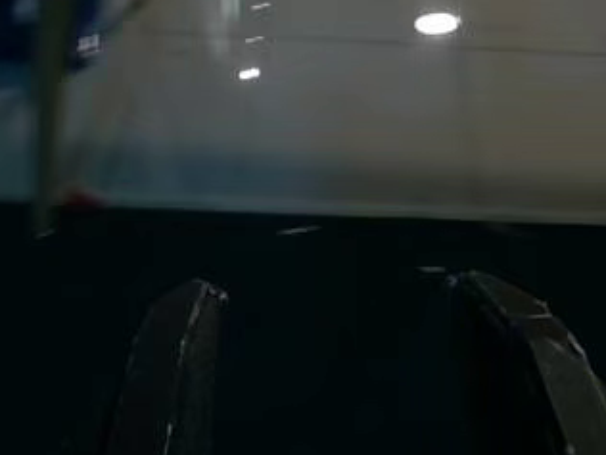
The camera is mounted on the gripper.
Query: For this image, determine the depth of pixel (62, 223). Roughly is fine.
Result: About 114 cm from the camera.
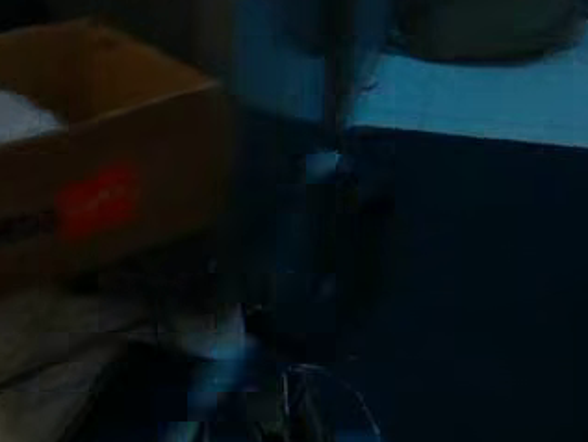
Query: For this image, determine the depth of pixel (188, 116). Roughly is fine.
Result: About 83 cm from the camera.
